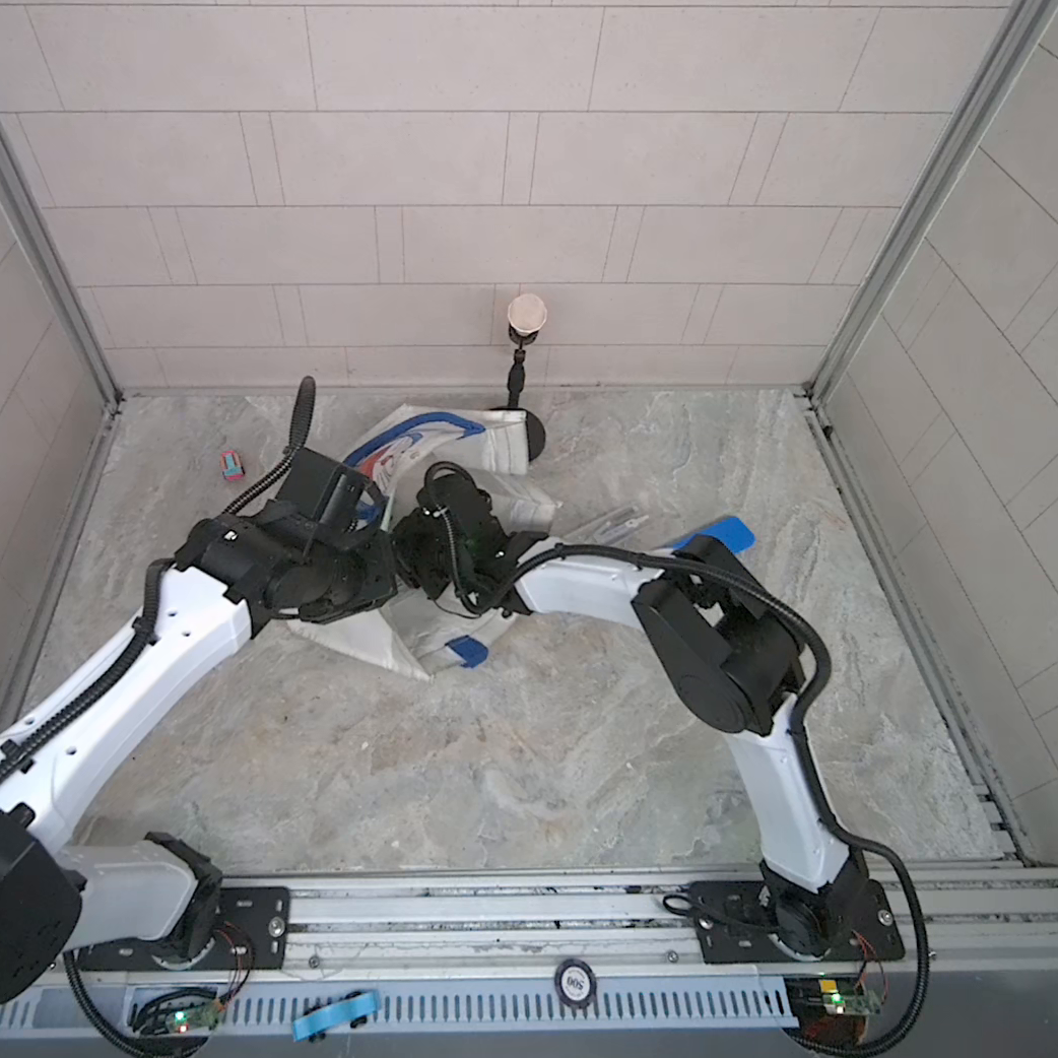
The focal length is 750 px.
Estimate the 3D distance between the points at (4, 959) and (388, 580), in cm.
37.1
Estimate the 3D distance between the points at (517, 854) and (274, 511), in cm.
47.7
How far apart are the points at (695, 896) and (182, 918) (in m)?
0.492
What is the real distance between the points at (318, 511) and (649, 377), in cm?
82.0
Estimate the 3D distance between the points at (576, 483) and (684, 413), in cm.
23.8
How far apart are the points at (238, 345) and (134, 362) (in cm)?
17.8
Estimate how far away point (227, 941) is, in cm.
72.5
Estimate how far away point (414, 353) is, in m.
1.209
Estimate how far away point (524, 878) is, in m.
0.777
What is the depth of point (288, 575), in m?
0.543
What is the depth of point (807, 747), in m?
0.586
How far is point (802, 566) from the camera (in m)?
1.016
